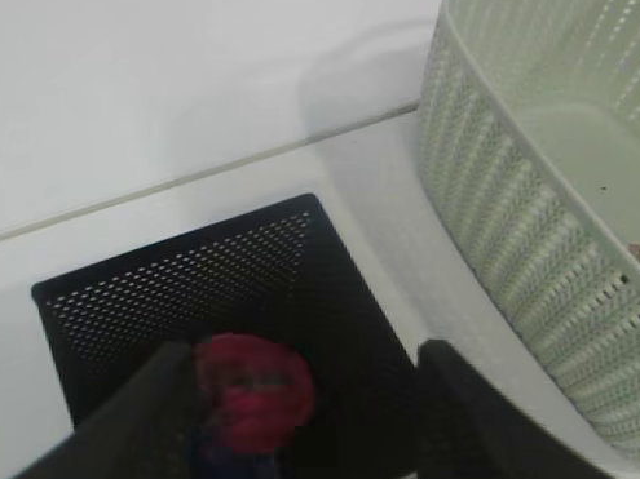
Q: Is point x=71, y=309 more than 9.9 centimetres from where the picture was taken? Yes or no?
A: yes
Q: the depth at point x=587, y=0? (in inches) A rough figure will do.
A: about 12 inches
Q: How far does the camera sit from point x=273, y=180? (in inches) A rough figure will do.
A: about 12 inches
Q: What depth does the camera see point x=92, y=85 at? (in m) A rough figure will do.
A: about 0.32 metres
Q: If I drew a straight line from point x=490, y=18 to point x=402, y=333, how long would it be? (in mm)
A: about 146 millimetres
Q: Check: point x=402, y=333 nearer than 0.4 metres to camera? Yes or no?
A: yes
